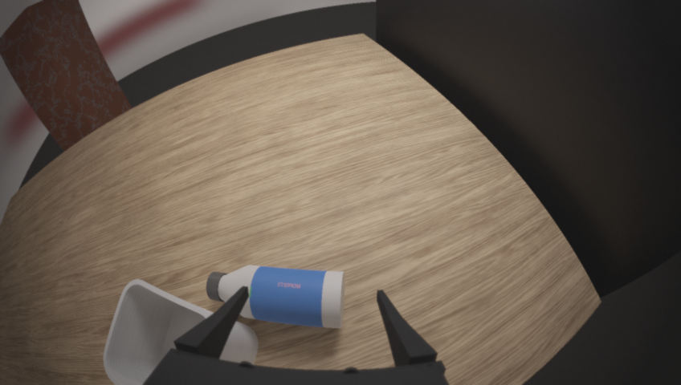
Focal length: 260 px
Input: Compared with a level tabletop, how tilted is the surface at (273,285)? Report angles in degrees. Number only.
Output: 5
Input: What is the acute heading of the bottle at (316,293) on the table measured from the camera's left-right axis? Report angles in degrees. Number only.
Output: 3
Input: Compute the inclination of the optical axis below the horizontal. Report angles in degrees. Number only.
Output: 54
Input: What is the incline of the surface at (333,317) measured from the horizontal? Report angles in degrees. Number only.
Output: 47
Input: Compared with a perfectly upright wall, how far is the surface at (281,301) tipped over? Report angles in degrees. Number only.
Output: 66
